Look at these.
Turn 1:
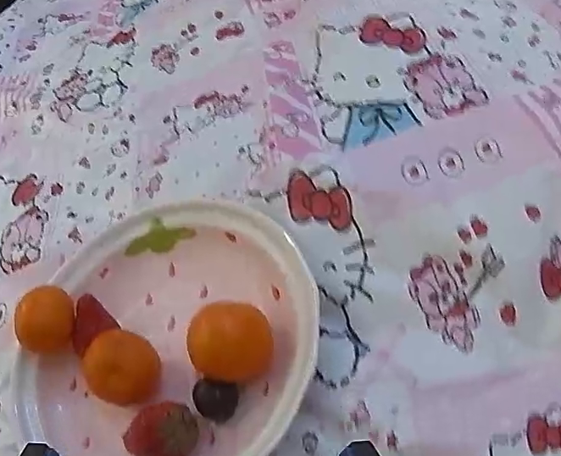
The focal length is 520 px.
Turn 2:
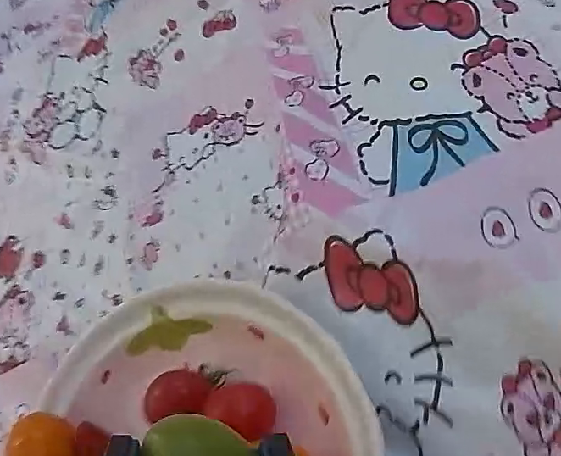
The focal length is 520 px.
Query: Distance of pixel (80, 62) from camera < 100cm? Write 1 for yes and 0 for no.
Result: 1
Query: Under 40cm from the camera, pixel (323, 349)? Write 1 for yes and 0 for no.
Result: 1
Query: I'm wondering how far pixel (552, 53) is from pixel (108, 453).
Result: 24.5cm
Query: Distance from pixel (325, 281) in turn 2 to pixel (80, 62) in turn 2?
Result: 33.3cm
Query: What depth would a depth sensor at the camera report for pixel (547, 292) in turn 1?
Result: 22.9cm
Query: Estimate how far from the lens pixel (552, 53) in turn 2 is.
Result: 21.6cm
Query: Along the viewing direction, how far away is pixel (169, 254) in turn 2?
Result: 27.7cm
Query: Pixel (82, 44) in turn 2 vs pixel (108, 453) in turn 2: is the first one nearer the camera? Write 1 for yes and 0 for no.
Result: 0
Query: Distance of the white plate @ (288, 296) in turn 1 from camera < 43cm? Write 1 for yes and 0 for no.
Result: 1
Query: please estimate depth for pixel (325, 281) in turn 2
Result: 22.5cm
